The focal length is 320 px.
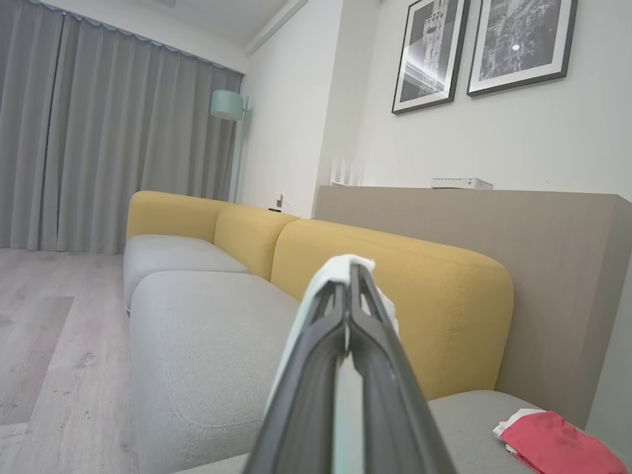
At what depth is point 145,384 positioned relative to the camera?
0.750 meters

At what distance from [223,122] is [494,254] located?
3.370 m

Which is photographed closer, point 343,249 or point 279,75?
point 343,249

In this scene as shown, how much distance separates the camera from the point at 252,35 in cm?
331.3

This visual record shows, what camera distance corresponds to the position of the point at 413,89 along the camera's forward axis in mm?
1710

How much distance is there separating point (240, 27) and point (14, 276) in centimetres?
280.6

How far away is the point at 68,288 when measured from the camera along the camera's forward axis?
6.867 feet

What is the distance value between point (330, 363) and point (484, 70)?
5.427ft

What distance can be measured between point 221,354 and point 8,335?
128.0 cm

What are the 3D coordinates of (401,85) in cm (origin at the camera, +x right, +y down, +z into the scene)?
(48.4, -85.7, 179.7)

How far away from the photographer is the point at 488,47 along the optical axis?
1.344 metres

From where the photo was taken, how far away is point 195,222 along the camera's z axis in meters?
2.723

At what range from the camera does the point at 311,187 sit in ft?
6.797

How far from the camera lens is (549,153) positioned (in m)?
1.118

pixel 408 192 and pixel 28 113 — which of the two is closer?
pixel 408 192

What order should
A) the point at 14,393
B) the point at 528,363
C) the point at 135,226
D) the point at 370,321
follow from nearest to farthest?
the point at 370,321
the point at 528,363
the point at 14,393
the point at 135,226

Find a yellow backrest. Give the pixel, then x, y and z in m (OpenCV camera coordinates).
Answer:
(451, 297), at (0.344, 0.152, 0.779)

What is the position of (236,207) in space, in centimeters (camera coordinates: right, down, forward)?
(-61.0, -23.2, 256.8)
